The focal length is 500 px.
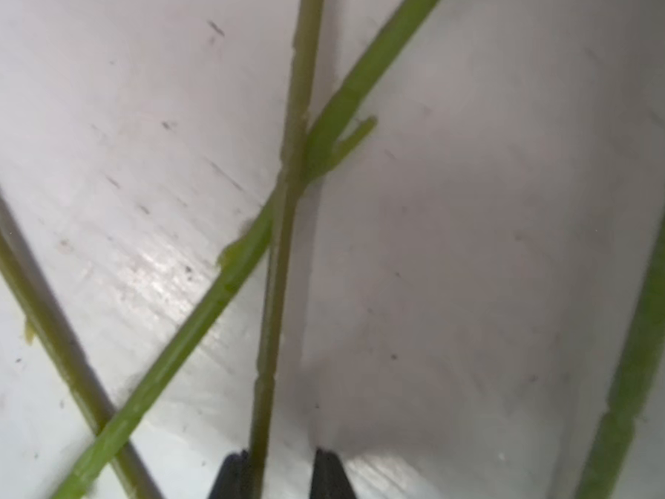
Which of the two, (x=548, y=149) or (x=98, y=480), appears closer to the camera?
(x=548, y=149)

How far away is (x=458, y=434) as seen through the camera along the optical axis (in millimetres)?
107

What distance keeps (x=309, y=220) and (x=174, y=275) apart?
0.030 m

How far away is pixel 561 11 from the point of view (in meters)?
0.084

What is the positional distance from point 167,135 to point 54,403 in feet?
0.205

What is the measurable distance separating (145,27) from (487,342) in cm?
8.5

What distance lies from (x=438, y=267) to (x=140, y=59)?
0.219 feet

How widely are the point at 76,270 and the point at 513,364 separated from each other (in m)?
0.089

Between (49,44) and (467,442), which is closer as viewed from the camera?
(49,44)

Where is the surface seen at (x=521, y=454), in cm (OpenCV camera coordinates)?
(3.6, 3.7, 10.8)

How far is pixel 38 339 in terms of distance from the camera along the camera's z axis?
10.4cm

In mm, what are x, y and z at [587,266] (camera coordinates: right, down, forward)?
(45, 2, 96)

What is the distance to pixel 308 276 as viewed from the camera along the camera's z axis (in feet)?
0.324

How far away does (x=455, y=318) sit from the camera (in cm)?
10.0

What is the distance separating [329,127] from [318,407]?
0.175 ft

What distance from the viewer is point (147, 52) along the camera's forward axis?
8.7 cm

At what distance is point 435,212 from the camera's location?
0.310ft

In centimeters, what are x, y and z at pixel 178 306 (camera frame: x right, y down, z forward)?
(-3.2, 1.1, 10.1)

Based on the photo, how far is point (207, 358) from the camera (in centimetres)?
10.4

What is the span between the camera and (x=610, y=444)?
106 millimetres

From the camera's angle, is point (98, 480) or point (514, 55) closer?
point (514, 55)
